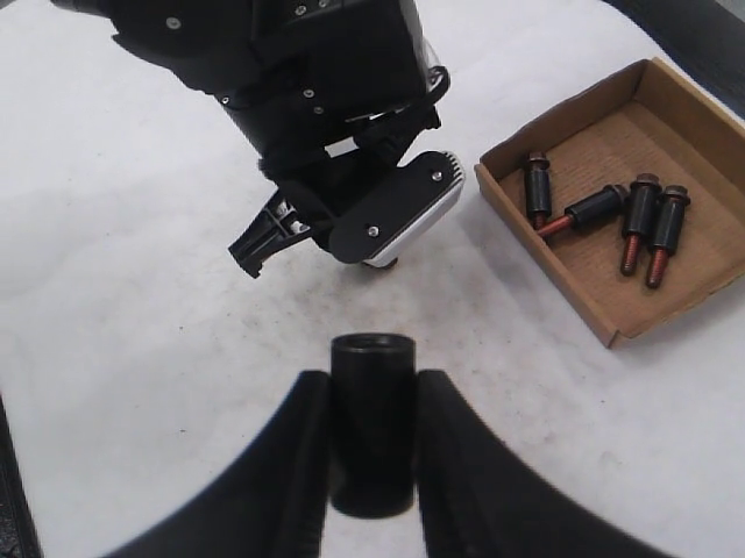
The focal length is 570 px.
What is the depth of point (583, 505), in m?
0.352
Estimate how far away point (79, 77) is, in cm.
59.2
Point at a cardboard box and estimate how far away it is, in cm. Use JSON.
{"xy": [546, 269], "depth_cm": 39.7}
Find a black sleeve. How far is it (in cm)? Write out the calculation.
Location: (373, 436)
Endpoints: (373, 333), (373, 519)
Span in the image = 519 − 333 = 186 px
True span ≈ 3.5 cm
Distance = focal length × true span ÷ span in the image = 570 × 3.5 ÷ 186 = 10.7 cm
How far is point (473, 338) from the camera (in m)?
0.404
